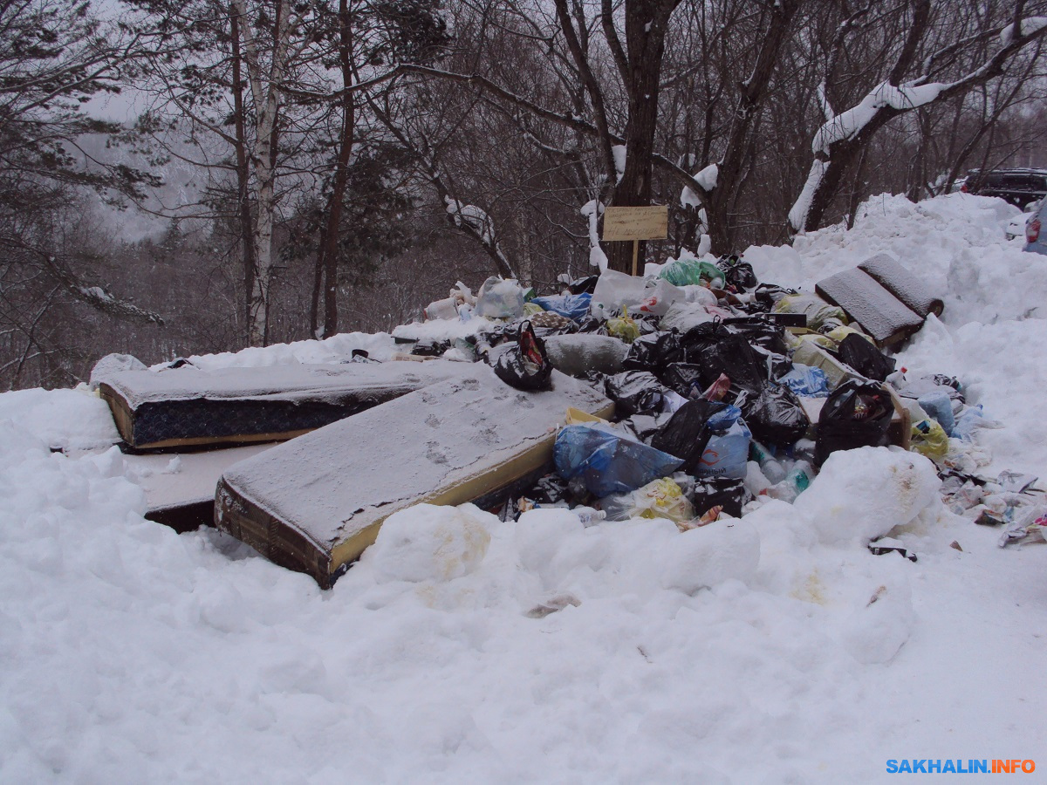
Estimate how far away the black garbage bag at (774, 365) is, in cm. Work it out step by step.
Endpoints: (756, 363), (792, 363)
Real span ≈ 24.8 cm
Apparent span = 792 - 756 = 36 px
Focal length ≈ 630 px
Distance from the camera = focal length * real span / apparent span = 630 * 24.8 / 36 = 434.0 cm
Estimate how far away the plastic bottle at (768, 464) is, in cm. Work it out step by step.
Endpoints: (750, 441), (782, 480)
Real span ≈ 27.9 cm
Apparent span = sqrt((782 - 750)^2 + (480 - 441)^2) = 50 px
Distance from the camera = focal length * real span / apparent span = 630 * 27.9 / 50 = 351.5 cm
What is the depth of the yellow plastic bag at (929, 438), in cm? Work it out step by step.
Endpoints: (934, 419), (934, 462)
Real span ≈ 24.5 cm
Apparent span = 462 - 419 = 43 px
Distance from the camera = focal length * real span / apparent span = 630 * 24.5 / 43 = 359.0 cm
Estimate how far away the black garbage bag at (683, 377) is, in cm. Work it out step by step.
Endpoints: (661, 379), (701, 379)
Real span ≈ 26.4 cm
Apparent span = 701 - 661 = 40 px
Distance from the camera = focal length * real span / apparent span = 630 * 26.4 / 40 = 415.8 cm
